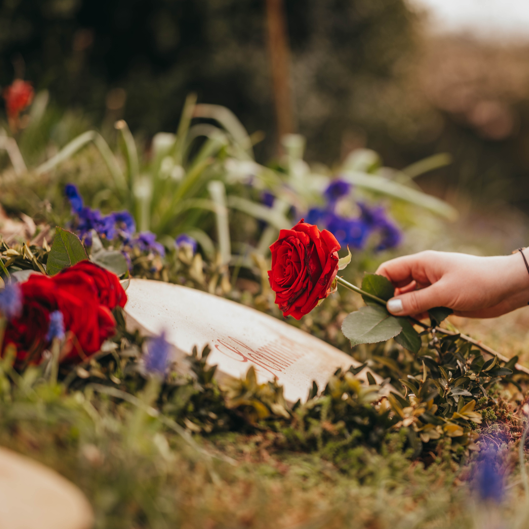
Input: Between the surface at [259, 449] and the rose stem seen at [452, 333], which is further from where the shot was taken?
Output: The rose stem seen at [452, 333].
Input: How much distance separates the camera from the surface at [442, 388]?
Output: 50.2 cm.
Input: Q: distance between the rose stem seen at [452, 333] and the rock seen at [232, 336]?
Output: 22.5 cm.
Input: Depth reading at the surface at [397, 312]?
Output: 53.9 cm.
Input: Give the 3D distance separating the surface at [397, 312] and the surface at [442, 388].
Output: 8.4 cm.
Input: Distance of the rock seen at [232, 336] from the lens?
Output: 55.3 cm.
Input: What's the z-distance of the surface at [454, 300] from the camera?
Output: 53.9 cm.
